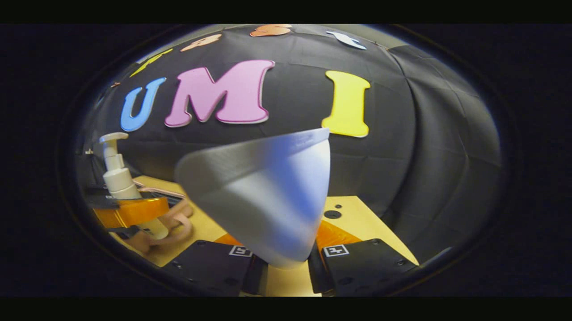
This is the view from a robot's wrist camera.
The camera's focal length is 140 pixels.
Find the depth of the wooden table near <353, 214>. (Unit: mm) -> 344mm
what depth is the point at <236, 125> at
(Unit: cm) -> 35.5cm
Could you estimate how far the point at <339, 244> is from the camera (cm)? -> 7.9cm
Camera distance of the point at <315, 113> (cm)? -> 34.7cm
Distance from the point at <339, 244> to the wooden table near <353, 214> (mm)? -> 321mm
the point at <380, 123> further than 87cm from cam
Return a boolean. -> False
